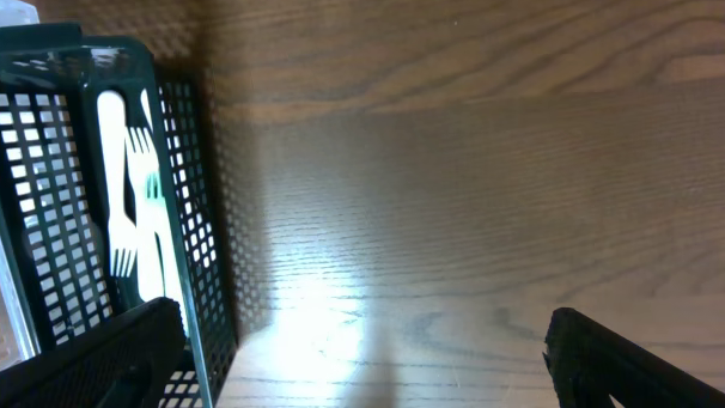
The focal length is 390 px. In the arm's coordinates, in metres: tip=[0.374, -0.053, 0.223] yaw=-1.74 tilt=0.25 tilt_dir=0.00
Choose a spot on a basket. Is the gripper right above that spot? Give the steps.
Basket: pixel (49, 66)
Going straight down, the gripper lands at: (374, 180)
Error right in the image ~ -0.222 m
Error up in the image ~ 0.085 m
Image right, in the arm's axes = (cos(yaw), sin(yaw)) = (cos(-1.74), sin(-1.74)) = (-0.168, -0.986)
Image up, in the arm's axes = (-sin(yaw), cos(yaw)) = (0.986, -0.168)
Move = error right * image right + error up * image up = -0.222 * (-0.168, -0.986) + 0.085 * (0.986, -0.168) = (0.121, 0.205) m
Goal = tip + move = (0.374, -0.053) + (0.121, 0.205) = (0.495, 0.152) m
Length of the move = sqrt(0.121**2 + 0.205**2) = 0.238 m
Lined up (within 0.02 m)? 0.238 >= 0.02, so no
